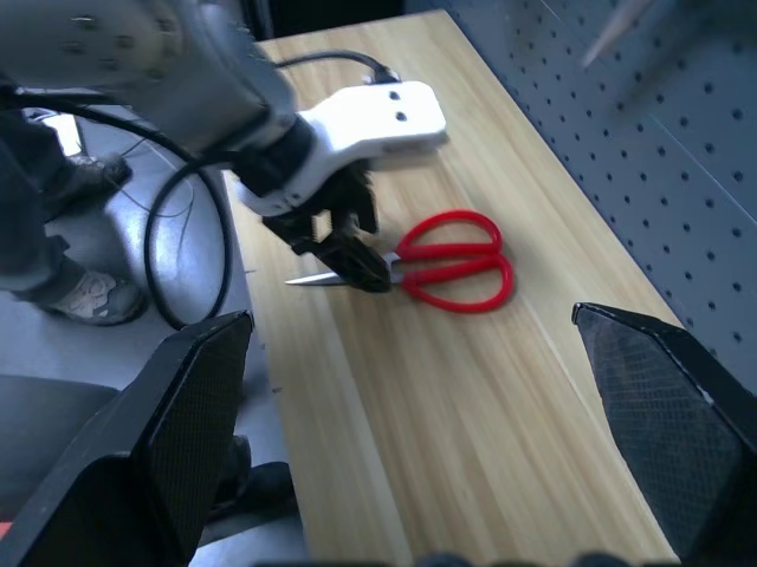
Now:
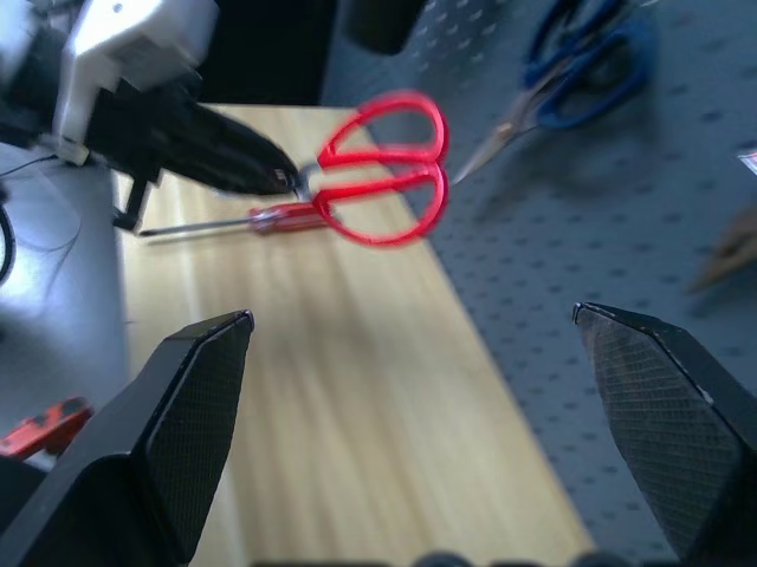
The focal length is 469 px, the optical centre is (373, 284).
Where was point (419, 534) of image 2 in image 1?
[576, 468]
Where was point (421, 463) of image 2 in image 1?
[570, 392]
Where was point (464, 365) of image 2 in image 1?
[609, 281]
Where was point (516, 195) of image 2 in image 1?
[669, 61]
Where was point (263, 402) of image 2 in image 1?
[389, 339]
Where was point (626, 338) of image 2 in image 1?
on the gripper
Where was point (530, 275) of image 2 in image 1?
[694, 162]
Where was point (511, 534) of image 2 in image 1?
hidden
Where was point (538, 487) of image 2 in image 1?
hidden
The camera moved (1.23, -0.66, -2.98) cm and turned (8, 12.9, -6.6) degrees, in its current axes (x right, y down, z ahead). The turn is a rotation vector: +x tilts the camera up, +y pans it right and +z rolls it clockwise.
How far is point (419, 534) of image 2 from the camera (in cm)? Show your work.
Match in image 1: (576, 468)
Lens distortion: small
Without the rotation = (576, 468) rotated by (-8, -12.9, 6.6) degrees = (444, 550)
Disparity in x = 444 - 419 = 25 px
Pixels from centre = 444 - 373 = 71 px
Depth = (focal length * move right - pixels from centre * move ahead) / disparity = (469 * 1.23 - 71 * (-2.98)) / 25 = (576.87 - (-211.58)) / 25 = 788.45 / 25 = 31.5 cm
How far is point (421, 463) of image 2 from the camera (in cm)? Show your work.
Match in image 1: (570, 392)
Lens distortion: small
Without the rotation = (570, 392) rotated by (-8, -12.9, 6.6) degrees = (444, 470)
Disparity in x = 444 - 421 = 23 px
Pixels from centre = 444 - 373 = 71 px
Depth = (focal length * move right - pixels from centre * move ahead) / disparity = (469 * 1.23 - 71 * (-2.98)) / 23 = (576.87 - (-211.58)) / 23 = 788.45 / 23 = 34.3 cm
